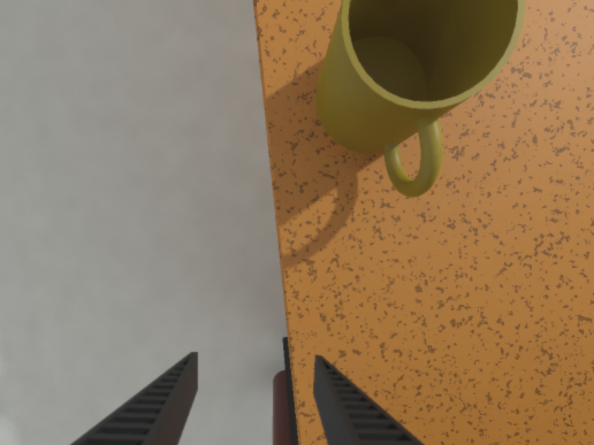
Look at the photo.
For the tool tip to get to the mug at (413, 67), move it 0.107 m to the right, 0.166 m up and 0.112 m forward.
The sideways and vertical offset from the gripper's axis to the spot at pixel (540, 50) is 0.193 m to the right and 0.178 m up.
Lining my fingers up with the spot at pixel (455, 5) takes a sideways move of 0.105 m to the right.
